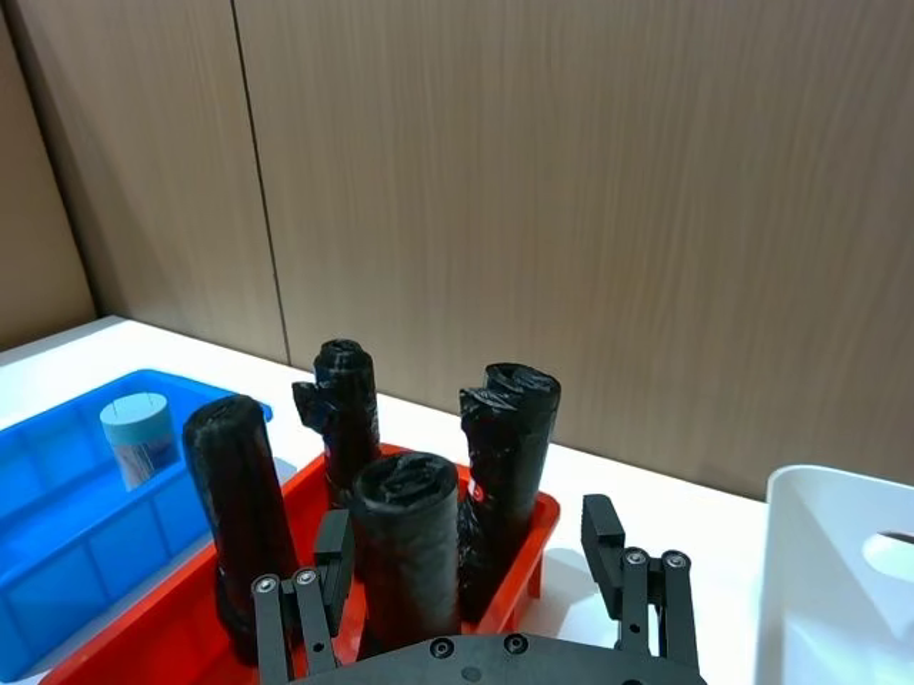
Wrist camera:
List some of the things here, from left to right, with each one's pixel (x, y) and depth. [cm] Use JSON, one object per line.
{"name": "blue plastic bin", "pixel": [74, 541], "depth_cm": 34.3}
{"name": "red plastic bin", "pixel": [173, 635], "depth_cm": 31.0}
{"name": "black plastic roll", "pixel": [229, 457], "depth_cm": 28.2}
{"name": "black plastic roll", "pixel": [340, 406], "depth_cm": 36.2}
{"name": "black plastic roll", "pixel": [404, 505], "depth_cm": 22.9}
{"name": "black plastic roll", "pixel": [507, 424], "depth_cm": 31.2}
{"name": "white plastic basket", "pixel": [837, 588], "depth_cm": 33.2}

